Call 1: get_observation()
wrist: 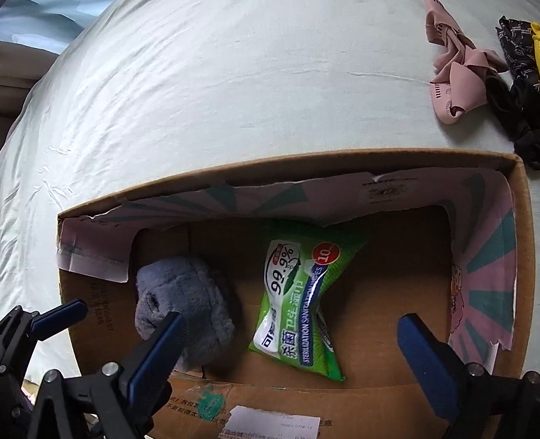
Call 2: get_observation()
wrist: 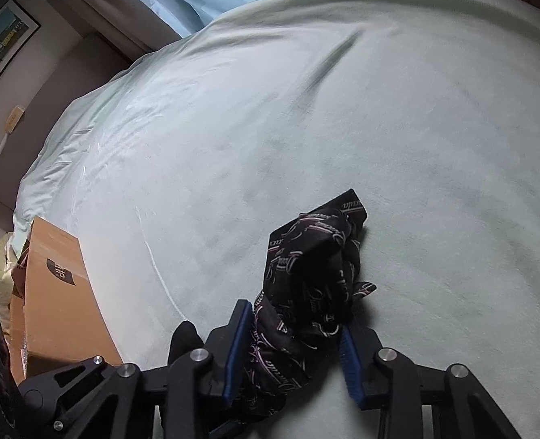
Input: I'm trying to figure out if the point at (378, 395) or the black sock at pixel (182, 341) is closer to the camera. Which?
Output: the point at (378, 395)
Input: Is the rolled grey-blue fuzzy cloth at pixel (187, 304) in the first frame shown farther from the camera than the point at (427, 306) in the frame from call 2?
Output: yes
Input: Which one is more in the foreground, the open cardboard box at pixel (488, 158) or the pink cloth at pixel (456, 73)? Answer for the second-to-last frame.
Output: the open cardboard box
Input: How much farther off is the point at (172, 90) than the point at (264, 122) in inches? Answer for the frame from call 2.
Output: 7.3in
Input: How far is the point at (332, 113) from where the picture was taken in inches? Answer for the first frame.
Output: 7.0in
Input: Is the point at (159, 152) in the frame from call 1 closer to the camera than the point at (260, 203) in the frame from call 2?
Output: no
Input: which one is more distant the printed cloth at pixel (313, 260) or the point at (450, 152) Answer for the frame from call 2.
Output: the point at (450, 152)
